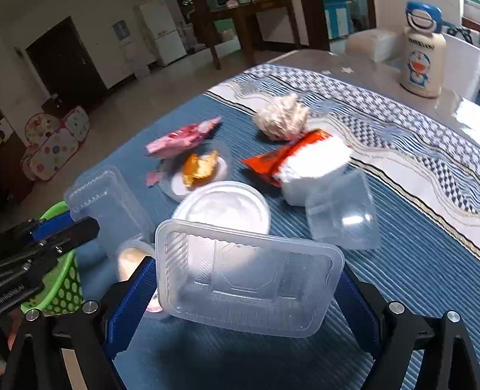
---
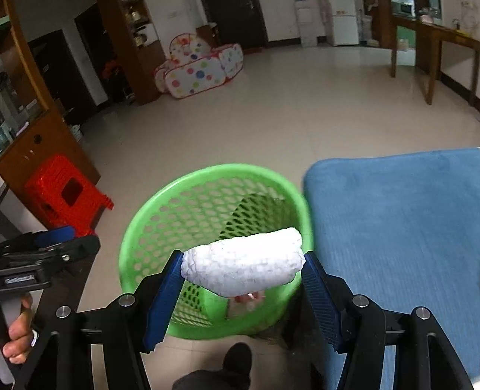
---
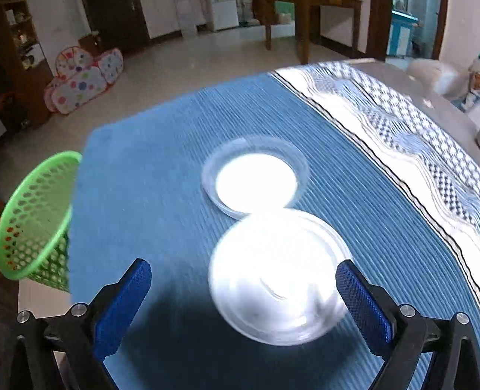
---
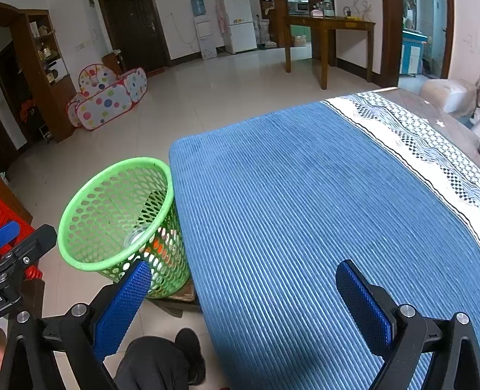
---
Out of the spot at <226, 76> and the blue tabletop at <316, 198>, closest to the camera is the blue tabletop at <316, 198>.
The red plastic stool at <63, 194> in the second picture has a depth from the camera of 1072 millimeters.
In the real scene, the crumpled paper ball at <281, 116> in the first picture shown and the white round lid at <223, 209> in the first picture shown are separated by 125 millimeters, point to point.
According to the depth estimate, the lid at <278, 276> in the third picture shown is 135 millimeters from the camera.
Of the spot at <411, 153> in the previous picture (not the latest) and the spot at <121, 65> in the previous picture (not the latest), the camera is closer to the spot at <411, 153> in the previous picture (not the latest).
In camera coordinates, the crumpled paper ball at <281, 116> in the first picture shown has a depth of 246 millimeters.
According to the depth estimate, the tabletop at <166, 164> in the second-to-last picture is 246 millimeters from the camera.
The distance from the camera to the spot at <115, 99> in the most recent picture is 2352 millimeters.
